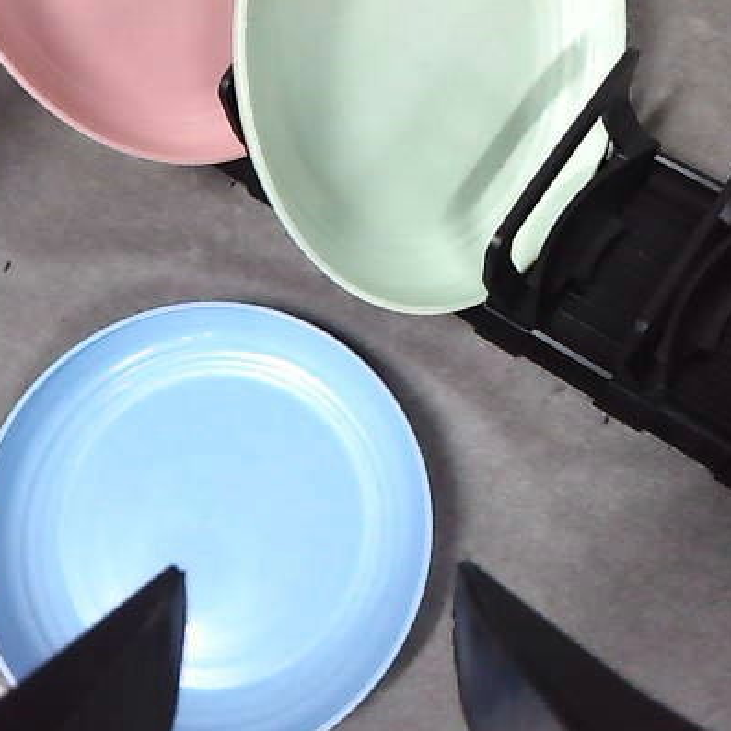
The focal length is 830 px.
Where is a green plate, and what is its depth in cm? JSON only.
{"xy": [429, 104], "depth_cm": 35.6}
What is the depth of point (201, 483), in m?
0.378
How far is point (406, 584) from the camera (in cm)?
34.4
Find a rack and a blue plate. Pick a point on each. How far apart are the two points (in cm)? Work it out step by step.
Rack: pixel (706, 323), depth ~ 36.2 cm
Blue plate: pixel (199, 527), depth ~ 37.3 cm
Offset in the image plane ~ 23.9 cm
Depth offset = 37.3 - 36.2 = 1.1 cm
Straight-line distance = sqrt(offset in the image plane**2 + depth offset**2) = sqrt(23.9**2 + 1.1**2) = 23.9 cm
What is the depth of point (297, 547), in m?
0.365
